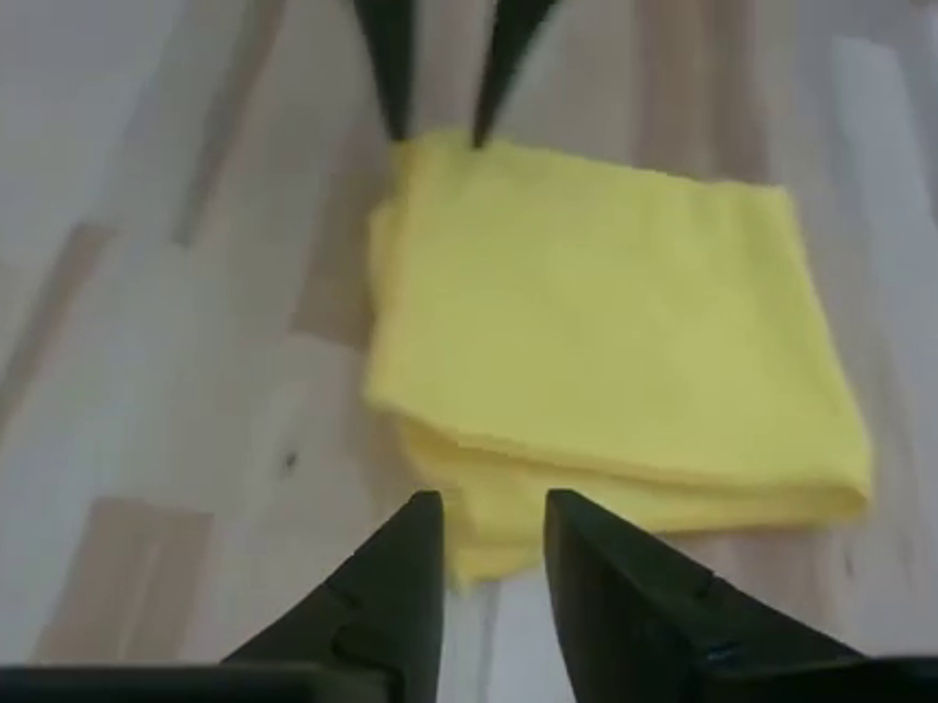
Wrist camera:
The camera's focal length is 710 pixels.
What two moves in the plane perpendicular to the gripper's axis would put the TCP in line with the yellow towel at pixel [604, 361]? 0.057 metres to the right, then 0.026 metres down
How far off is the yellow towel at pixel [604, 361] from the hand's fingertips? around 0.171 metres
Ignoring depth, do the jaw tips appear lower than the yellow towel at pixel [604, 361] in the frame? yes
